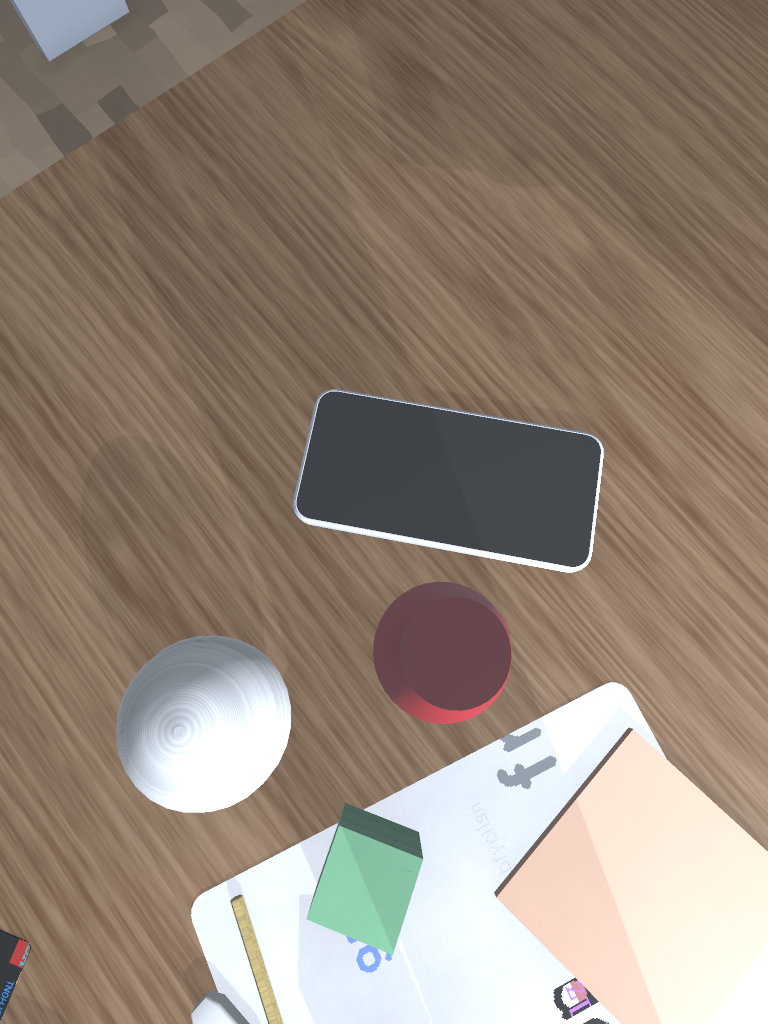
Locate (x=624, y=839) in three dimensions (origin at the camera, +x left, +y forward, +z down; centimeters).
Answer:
(-10.8, 27.2, 14.7)

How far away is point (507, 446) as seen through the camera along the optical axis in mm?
310

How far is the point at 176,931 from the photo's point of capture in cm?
27.1

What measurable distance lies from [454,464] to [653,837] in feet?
0.635

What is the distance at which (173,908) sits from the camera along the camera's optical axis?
273mm

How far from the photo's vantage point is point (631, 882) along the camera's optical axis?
26.8cm

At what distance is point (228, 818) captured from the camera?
0.281 metres

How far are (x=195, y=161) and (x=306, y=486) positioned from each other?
0.700 ft

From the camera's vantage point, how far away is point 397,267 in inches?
13.45

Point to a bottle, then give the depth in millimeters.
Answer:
(442, 652), 164 millimeters

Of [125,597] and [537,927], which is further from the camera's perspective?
[125,597]

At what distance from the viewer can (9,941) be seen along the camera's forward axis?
0.270 metres

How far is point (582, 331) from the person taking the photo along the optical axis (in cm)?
33.2

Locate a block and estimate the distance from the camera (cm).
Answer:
(367, 879), 24.2 cm

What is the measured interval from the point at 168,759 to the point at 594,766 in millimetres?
190

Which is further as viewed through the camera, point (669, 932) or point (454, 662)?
point (669, 932)

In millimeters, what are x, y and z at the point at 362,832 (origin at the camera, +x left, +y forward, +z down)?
(9, 248, 131)

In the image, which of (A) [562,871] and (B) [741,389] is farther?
(B) [741,389]

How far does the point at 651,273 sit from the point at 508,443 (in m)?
0.134
